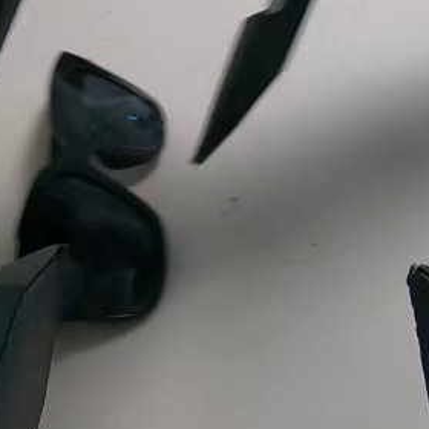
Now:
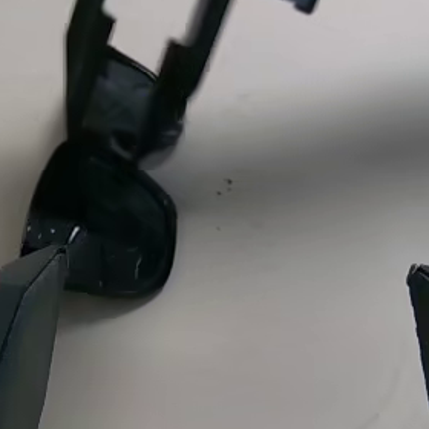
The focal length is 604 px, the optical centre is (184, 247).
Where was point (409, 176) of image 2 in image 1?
[412, 183]
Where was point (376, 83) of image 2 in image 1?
[369, 88]
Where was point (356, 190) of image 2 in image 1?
[360, 201]
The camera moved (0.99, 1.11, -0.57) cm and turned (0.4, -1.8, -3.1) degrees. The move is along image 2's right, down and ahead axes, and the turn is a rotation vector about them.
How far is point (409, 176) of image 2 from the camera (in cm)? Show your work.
Match in image 1: (412, 183)
Lens distortion: small
Without the rotation = (412, 183) rotated by (-0.4, 1.8, 3.1) degrees = (437, 200)
Parallax in x = 437 - 409 = 28 px
Pixels from centre = 437 - 184 = 253 px
Depth = (focal length · move right - pixels from centre · move ahead) / parallax = (604 · 0.99 - 253 · (-0.57)) / 28 = (597.96 - (-144.21)) / 28 = 742.17 / 28 = 26.5 cm
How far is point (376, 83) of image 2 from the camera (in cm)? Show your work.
Match in image 1: (369, 88)
Lens distortion: small
Without the rotation = (369, 88) rotated by (-0.4, 1.8, 3.1) degrees = (398, 102)
Parallax in x = 398 - 376 = 22 px
Pixels from centre = 398 - 184 = 214 px
Depth = (focal length · move right - pixels from centre · move ahead) / parallax = (604 · 0.99 - 214 · (-0.57)) / 22 = (597.96 - (-121.98)) / 22 = 719.94 / 22 = 32.7 cm
